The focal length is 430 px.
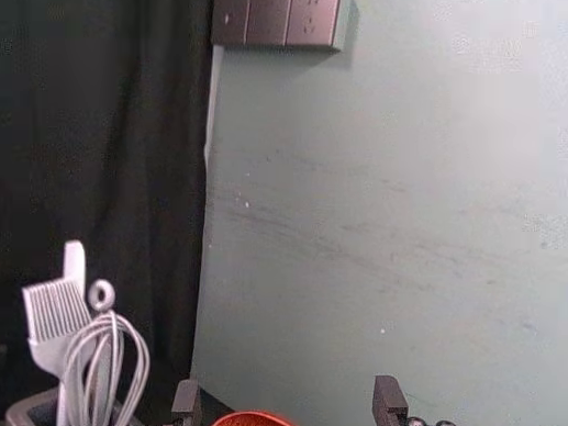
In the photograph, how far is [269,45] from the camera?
768 millimetres

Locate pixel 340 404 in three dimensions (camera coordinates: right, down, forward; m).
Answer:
(0.103, 0.355, 0.791)

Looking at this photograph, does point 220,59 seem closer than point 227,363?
Yes

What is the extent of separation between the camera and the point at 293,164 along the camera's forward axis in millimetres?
800

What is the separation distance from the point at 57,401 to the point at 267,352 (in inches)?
25.31

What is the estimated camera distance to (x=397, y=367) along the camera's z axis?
2.366 ft

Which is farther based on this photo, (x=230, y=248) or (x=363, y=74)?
(x=230, y=248)

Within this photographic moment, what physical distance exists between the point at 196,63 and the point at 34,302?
70.7cm

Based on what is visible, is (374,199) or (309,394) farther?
(309,394)

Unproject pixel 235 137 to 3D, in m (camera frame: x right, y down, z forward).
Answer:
(-0.098, -0.151, 0.872)

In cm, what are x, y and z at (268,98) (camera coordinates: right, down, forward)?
(-3.0, -21.4, 81.9)

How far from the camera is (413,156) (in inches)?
26.62

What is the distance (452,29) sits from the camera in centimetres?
62.8

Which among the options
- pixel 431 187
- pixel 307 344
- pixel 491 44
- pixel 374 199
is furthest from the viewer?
pixel 307 344

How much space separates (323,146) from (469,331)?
0.375 meters

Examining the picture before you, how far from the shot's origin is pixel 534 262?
598mm

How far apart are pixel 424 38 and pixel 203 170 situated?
0.481 metres

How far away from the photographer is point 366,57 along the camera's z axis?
0.703 metres

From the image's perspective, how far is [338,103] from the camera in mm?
737

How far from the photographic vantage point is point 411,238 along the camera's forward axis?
689 mm

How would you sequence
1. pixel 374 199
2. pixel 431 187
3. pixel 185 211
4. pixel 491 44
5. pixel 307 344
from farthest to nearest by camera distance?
pixel 185 211 → pixel 307 344 → pixel 374 199 → pixel 431 187 → pixel 491 44

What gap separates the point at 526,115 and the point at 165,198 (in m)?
0.649

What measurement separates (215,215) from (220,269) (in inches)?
4.65
